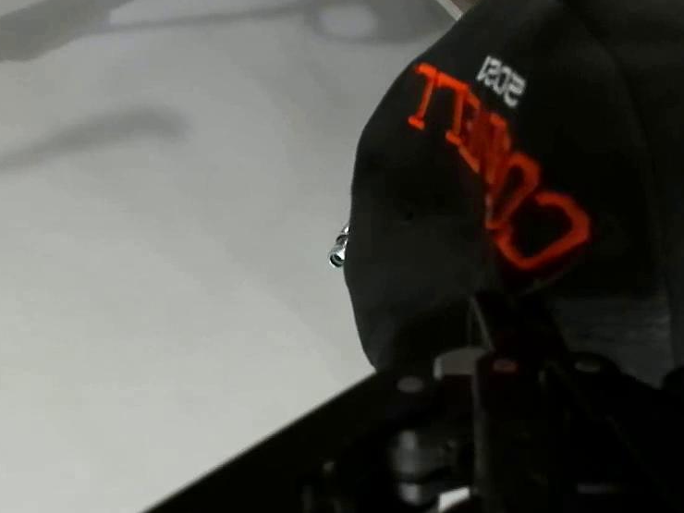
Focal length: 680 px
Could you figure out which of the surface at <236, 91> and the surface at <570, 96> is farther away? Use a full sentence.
Comparing the surface at <570, 96> and the surface at <236, 91>, the more distant object is the surface at <236, 91>.
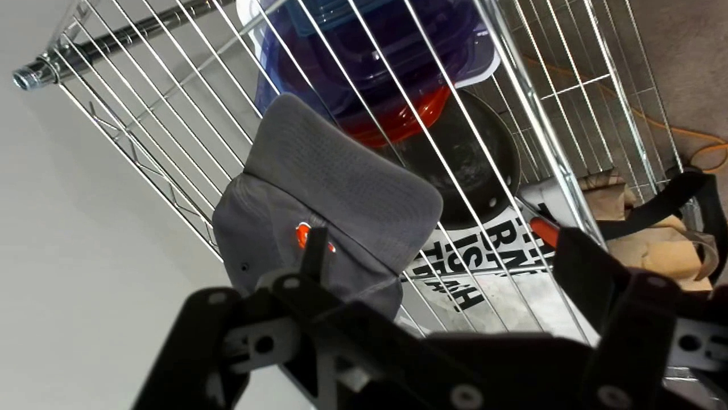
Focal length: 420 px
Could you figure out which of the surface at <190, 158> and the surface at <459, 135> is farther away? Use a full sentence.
Comparing the surface at <459, 135> and the surface at <190, 158>, the more distant object is the surface at <190, 158>.
